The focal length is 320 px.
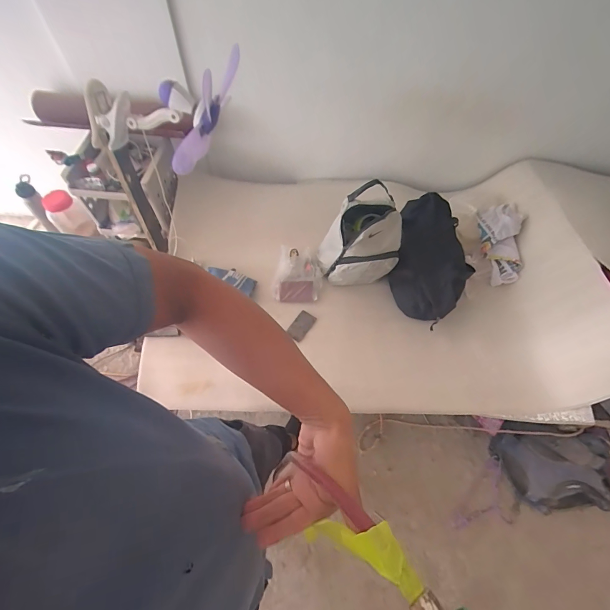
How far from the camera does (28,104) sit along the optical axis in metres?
1.130

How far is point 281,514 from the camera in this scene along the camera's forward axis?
0.369 meters

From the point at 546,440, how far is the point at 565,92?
1.226 meters

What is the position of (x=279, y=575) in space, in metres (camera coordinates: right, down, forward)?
(-0.088, 0.942, 1.107)

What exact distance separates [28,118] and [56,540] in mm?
1505

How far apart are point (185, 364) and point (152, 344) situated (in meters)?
0.130

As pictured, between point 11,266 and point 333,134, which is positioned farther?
point 333,134

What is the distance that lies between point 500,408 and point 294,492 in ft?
2.712

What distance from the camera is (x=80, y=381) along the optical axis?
0.739 feet

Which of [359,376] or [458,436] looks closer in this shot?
[359,376]

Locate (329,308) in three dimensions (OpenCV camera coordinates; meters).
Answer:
(0.085, 0.012, 1.111)

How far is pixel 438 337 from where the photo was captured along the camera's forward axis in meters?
1.076

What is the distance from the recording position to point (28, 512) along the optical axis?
0.563 feet

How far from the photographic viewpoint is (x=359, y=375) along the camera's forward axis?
3.328ft

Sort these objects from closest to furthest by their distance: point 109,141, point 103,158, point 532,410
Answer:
point 109,141 < point 532,410 < point 103,158

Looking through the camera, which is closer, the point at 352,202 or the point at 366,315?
the point at 352,202

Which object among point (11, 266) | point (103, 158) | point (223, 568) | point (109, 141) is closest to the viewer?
point (11, 266)

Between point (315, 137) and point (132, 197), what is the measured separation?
0.761 metres

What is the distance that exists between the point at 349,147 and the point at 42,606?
1.579m

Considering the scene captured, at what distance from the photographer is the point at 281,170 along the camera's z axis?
56.92 inches

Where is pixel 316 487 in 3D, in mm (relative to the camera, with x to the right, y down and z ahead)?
(13, 213, 369)

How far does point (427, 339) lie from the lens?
1.068 meters

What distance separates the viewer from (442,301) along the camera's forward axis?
1.009 m
